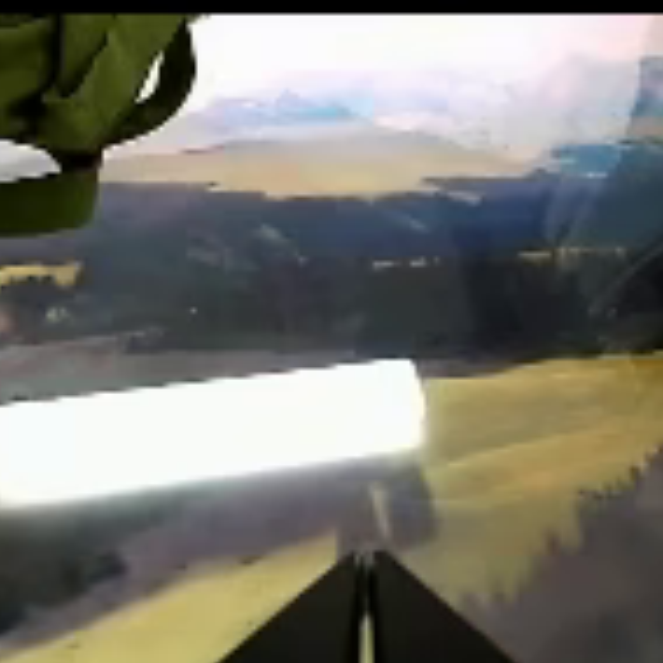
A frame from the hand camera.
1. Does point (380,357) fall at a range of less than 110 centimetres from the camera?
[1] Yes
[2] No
1
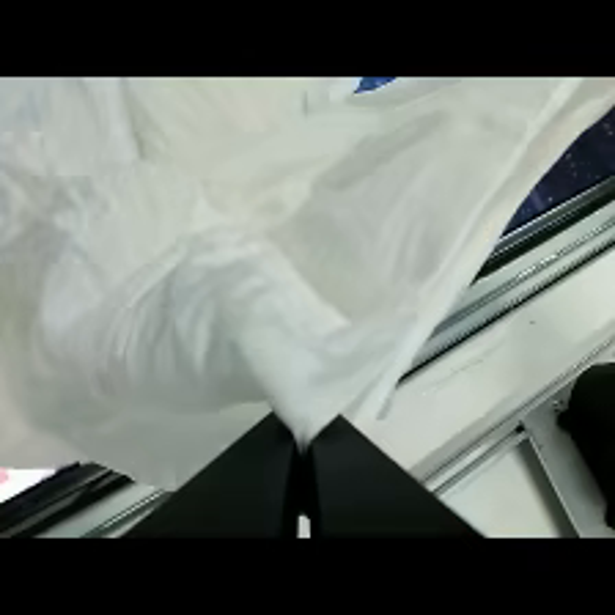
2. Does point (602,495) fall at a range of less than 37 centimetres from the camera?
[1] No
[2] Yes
1
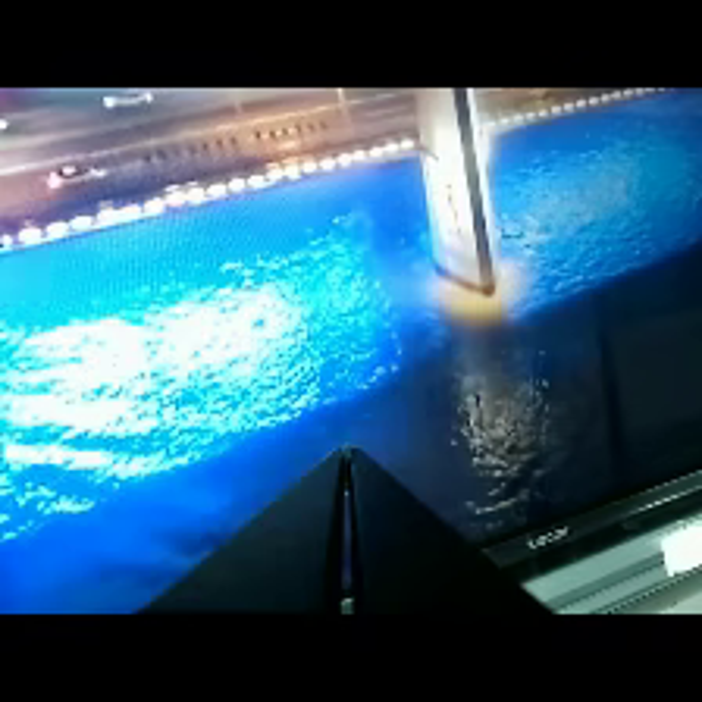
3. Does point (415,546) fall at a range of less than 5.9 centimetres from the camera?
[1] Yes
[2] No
2
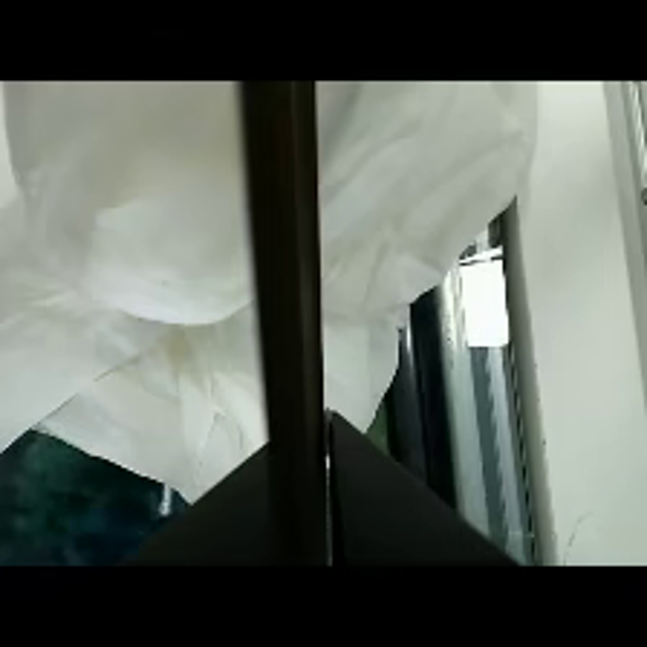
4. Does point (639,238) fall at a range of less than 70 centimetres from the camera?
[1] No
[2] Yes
2
